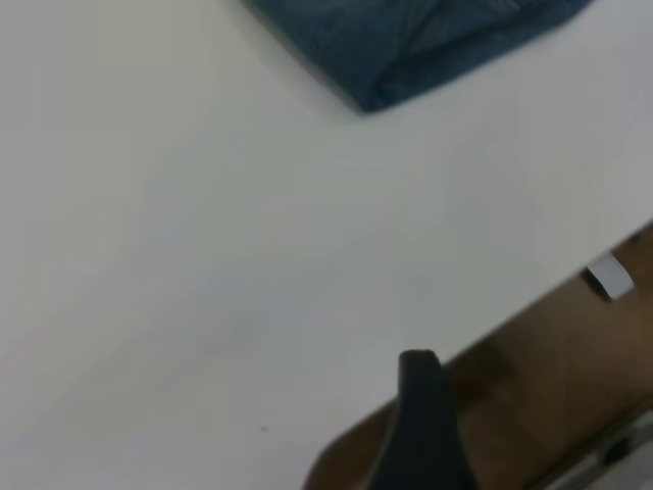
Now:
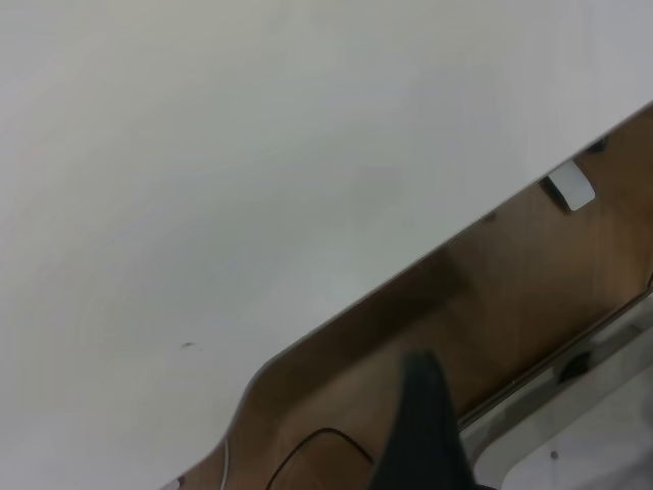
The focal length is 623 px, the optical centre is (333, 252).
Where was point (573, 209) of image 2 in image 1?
[613, 298]
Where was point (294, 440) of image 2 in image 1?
out of view
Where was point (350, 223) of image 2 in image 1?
[400, 329]
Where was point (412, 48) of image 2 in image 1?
[449, 180]
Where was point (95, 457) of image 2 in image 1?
out of view
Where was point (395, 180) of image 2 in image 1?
[438, 291]
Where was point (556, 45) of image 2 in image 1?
[573, 174]
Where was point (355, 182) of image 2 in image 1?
[404, 294]
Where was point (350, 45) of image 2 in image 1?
[397, 178]
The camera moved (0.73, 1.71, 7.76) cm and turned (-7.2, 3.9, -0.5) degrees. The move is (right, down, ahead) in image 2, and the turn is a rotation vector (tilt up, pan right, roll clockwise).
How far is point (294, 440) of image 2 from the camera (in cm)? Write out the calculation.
Same point in image 1: out of view, so can't triangulate
Depth by eye ≈ 109.8 cm
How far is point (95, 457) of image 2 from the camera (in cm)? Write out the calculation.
Same point in image 1: out of view, so can't triangulate
Depth by eye ≈ 33.7 cm
